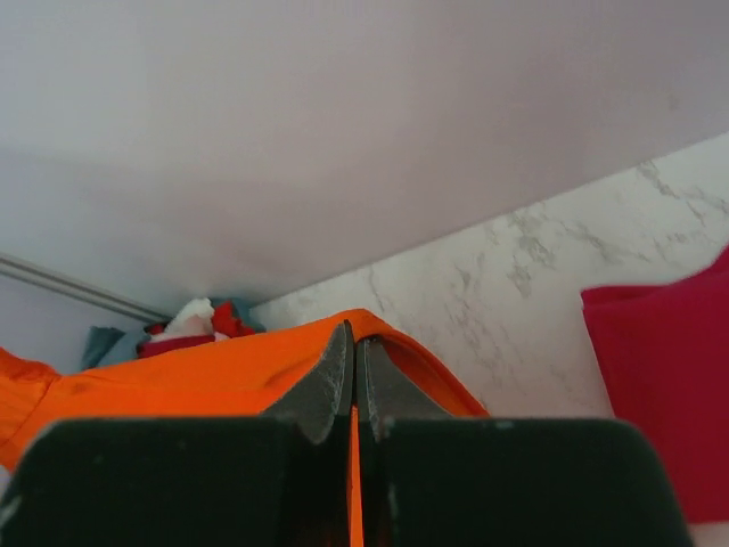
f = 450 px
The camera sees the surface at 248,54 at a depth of 0.426 metres.
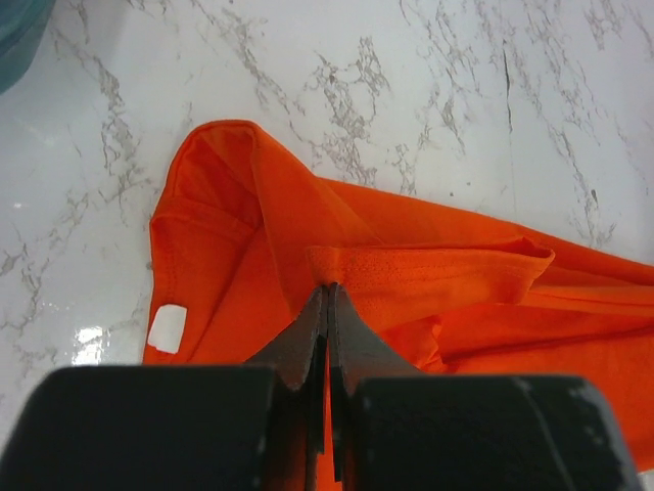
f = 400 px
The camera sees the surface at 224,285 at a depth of 0.246 metres.
